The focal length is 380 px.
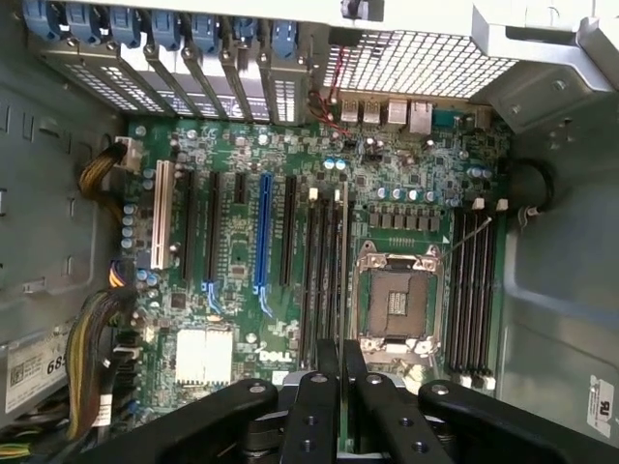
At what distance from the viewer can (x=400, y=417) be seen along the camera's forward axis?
0.283 feet

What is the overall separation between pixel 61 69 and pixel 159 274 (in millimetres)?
160

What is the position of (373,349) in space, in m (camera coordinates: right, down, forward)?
(0.054, 0.094, 0.316)

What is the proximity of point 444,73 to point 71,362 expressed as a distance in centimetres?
29.3

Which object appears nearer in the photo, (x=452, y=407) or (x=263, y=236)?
(x=452, y=407)

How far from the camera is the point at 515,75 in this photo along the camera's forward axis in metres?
0.229

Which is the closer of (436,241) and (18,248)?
(18,248)

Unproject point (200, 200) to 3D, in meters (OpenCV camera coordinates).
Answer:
(-0.089, -0.029, 0.313)

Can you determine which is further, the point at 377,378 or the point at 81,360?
the point at 81,360

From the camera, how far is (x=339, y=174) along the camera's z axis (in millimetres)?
318

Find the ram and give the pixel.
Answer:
(342,262)

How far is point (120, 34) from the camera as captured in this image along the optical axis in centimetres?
19.1

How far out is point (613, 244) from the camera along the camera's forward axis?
0.216 metres

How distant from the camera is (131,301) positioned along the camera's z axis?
0.838ft

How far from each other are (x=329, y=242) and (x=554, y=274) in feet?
0.545

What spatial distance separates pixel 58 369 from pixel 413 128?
0.303 metres

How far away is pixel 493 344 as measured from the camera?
1.061 ft

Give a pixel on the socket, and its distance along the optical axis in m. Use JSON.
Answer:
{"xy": [396, 301], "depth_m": 0.320}

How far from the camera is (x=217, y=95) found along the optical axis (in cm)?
25.7
